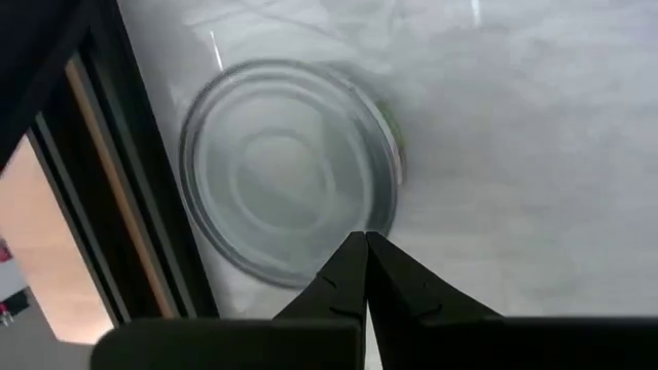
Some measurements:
Q: What's the straight distance from the surface at column 454, row 25 over to the surface at column 110, row 181?
A: approximately 19.3cm
Q: Any idea how far the surface at column 527, row 23 is from the surface at column 643, row 35?
A: approximately 3.2cm
Q: The surface at column 486, row 289 and the surface at column 241, row 61: distance?
A: approximately 14.9cm
Q: If you measured from the camera, would the surface at column 110, row 181 or the surface at column 484, row 64 be closer?
A: the surface at column 484, row 64
Q: is the surface at column 643, row 35 closer than 20cm to the camera
Answer yes or no.
A: yes
